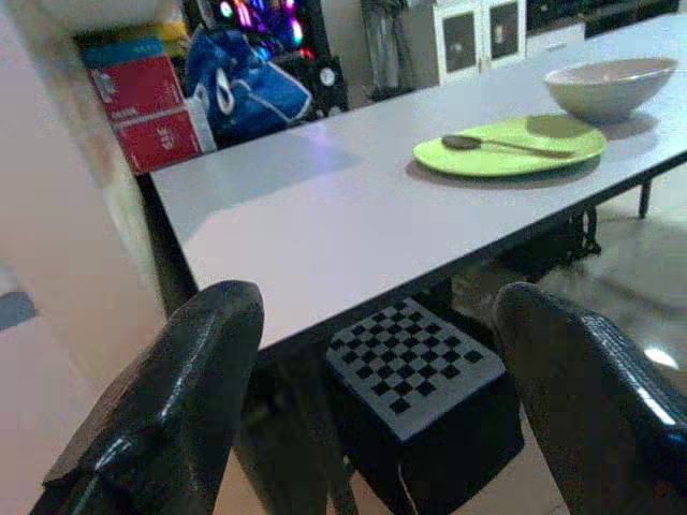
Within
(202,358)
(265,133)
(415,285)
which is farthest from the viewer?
(265,133)

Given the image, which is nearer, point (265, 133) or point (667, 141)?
point (667, 141)

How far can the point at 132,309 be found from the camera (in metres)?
0.433

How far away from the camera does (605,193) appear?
43.5 centimetres

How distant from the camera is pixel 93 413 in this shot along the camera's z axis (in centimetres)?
6.1

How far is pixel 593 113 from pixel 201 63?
2.703 ft

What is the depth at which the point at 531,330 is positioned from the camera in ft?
0.289

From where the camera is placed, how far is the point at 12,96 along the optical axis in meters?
0.325

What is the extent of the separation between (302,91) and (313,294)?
871 mm

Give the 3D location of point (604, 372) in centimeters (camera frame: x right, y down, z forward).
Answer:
(3.9, 1.8, 6.6)

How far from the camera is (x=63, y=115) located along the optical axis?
0.378 meters

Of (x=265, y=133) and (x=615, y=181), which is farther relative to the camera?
(x=265, y=133)

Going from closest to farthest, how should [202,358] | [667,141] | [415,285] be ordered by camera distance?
[202,358], [415,285], [667,141]

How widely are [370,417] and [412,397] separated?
0.092m

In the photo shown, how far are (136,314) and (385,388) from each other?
1.920 feet

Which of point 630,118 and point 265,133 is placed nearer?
point 630,118

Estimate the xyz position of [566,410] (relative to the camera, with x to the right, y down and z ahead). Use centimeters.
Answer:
(3.8, 2.7, 7.6)

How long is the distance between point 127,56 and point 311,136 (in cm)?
42.4

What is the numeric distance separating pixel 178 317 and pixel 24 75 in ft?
1.175

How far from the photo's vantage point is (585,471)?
0.071m

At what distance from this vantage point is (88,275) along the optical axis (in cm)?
40.2

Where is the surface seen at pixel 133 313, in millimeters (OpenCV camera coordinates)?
(-214, 58, 435)

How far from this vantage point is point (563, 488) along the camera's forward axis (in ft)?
0.254
